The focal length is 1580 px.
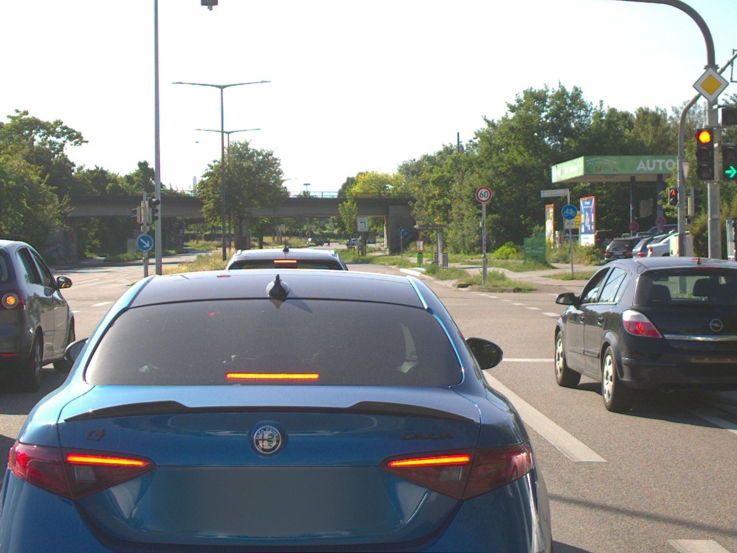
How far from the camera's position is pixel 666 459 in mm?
11593

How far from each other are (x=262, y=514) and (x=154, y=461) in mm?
351

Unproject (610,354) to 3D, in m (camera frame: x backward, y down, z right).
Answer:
(-15.14, 0.74, 2.31)

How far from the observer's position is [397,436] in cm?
460

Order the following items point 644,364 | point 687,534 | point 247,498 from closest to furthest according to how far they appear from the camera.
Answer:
1. point 247,498
2. point 687,534
3. point 644,364

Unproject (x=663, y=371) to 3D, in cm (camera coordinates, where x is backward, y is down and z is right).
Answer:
(-1411, 84, 262)

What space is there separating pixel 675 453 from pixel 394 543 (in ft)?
25.0

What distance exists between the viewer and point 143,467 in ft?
15.0

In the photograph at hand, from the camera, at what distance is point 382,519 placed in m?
4.63

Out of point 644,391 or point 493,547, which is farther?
point 644,391

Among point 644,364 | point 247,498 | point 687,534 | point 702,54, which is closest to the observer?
point 247,498

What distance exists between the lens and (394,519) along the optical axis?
15.2ft

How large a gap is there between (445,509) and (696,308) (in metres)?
10.1

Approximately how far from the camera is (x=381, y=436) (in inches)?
181

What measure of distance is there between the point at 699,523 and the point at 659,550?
1041 millimetres

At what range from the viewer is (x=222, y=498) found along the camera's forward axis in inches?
176

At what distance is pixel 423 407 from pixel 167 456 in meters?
0.83

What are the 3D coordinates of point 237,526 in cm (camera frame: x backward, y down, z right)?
(-458, 72, -38)

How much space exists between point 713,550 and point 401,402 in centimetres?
373

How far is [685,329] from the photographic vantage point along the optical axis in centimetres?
1414

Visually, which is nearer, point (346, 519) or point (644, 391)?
point (346, 519)

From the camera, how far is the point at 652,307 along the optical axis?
14170 mm

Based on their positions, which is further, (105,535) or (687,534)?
(687,534)
